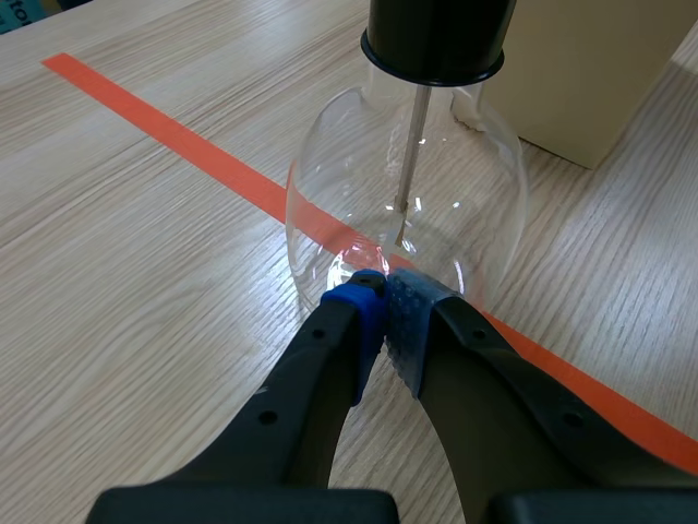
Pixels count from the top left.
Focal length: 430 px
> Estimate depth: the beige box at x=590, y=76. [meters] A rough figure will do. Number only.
0.23
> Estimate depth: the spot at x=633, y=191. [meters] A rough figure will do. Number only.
0.25
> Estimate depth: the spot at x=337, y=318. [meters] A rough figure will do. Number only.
0.10
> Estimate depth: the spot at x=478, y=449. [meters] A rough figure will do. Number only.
0.09
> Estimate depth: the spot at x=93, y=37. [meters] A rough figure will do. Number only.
0.34
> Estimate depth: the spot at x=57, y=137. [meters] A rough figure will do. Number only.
0.27
